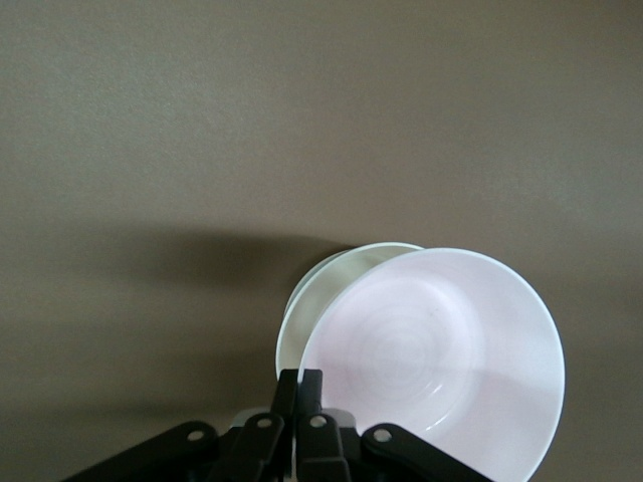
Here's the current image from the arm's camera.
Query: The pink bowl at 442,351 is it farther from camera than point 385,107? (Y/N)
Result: N.
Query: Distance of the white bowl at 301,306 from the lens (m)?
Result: It's roughly 0.223 m from the lens.
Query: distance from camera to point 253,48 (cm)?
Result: That's 21.4 cm.
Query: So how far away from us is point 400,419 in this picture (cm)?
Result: 20.4 cm.
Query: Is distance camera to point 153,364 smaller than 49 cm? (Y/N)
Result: Y.
